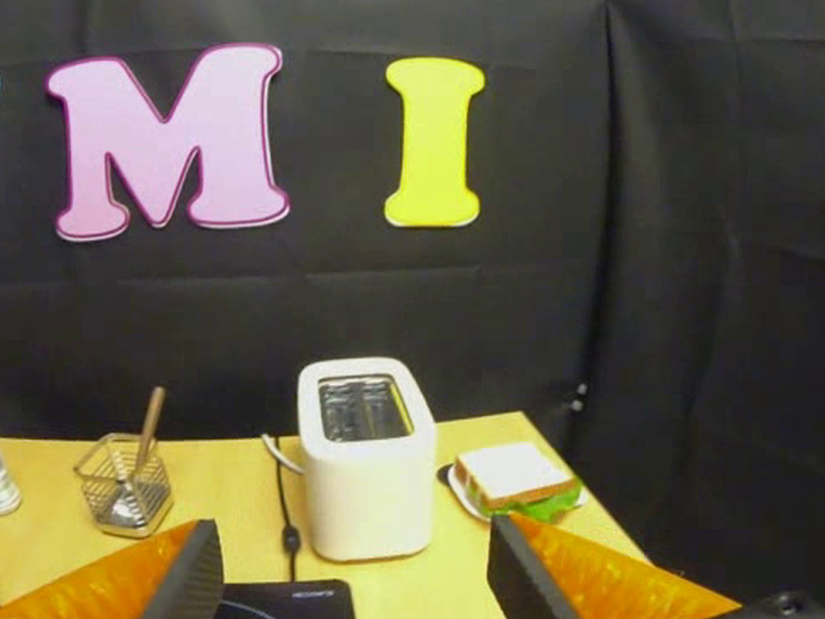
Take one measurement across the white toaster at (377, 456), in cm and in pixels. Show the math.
Actual span ≈ 11.5 cm
Edges: (307, 463), (435, 451)
Span in pixels = √((435 − 307)² + (463 − 451)²) = 129 px
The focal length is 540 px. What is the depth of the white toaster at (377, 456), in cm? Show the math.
Depth = focal length × actual span ÷ span in pixels = 540 × 11.5 ÷ 129 = 48.1 cm
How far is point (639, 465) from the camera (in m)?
0.907
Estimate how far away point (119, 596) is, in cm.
9.5
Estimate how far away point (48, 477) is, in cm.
65.6
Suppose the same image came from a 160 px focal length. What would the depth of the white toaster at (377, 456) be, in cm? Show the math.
Depth = focal length × actual span ÷ span in pixels = 160 × 11.5 ÷ 129 = 14.3 cm
